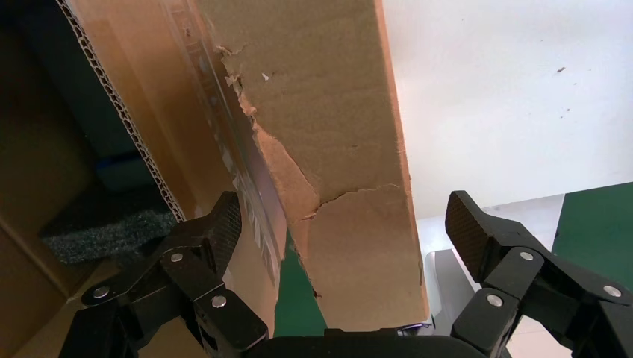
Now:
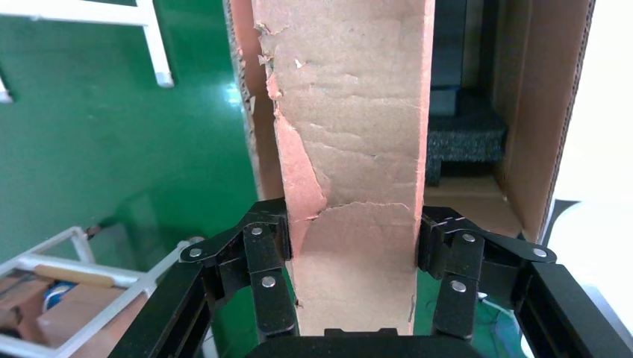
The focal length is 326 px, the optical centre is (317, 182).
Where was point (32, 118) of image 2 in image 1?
out of view
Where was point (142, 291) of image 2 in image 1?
out of view
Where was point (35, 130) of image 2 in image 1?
out of view
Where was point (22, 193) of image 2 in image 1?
out of view
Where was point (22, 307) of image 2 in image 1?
out of view
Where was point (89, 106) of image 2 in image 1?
out of view
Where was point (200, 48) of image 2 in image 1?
out of view
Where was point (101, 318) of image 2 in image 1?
out of view
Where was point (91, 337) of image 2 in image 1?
out of view
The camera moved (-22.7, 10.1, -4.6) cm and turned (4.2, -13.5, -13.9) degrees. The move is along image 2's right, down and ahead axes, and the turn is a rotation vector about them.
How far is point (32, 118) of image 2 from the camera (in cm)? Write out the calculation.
Same point in image 1: out of view, so can't triangulate
Depth by eye ≈ 174.1 cm
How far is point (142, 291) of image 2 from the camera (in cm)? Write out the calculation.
Same point in image 1: out of view, so can't triangulate
Depth by eye ≈ 123.2 cm
